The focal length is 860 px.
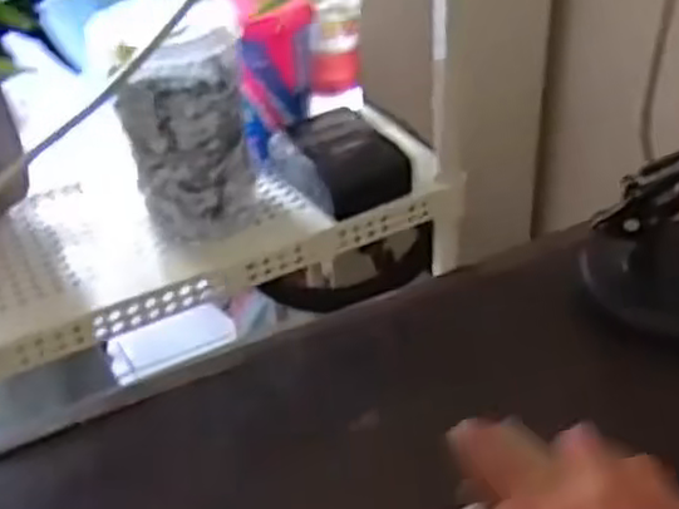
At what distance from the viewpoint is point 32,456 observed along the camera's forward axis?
591mm

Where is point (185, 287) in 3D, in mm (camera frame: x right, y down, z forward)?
(-108, 23, 604)

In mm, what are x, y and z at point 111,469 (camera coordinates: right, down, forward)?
(-156, 147, 592)

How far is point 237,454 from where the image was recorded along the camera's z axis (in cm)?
59.4

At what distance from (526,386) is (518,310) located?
0.213ft

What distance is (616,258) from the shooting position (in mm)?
657

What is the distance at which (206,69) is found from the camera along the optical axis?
570mm

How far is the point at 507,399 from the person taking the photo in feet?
2.288

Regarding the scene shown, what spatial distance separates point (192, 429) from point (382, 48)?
24.01 inches

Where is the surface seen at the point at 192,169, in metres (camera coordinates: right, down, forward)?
(-0.101, -0.059, 0.596)

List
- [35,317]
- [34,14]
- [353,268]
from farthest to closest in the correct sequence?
1. [353,268]
2. [34,14]
3. [35,317]

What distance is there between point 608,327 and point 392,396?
0.596 feet

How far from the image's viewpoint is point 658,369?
26.51 inches

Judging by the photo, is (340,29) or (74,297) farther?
(340,29)

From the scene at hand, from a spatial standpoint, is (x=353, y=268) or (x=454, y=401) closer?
(x=454, y=401)

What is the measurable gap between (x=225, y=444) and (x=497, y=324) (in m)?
0.239

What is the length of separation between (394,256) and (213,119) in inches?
15.06

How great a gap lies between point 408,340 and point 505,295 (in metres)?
0.086

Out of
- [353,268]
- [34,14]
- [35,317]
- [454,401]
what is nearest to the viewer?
[35,317]

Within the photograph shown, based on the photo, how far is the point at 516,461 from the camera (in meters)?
0.492

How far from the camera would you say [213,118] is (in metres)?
0.585

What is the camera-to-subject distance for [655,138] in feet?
2.531

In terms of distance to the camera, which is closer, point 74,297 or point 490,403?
point 74,297
